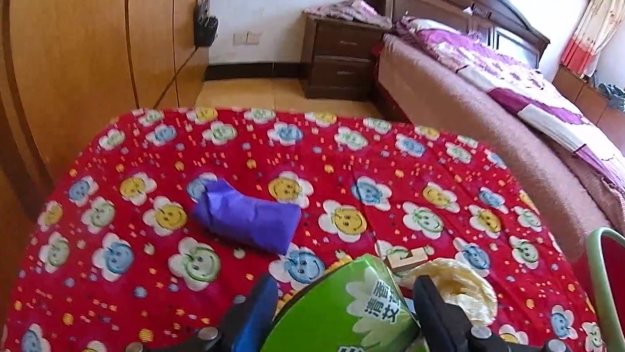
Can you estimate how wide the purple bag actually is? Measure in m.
0.032 m
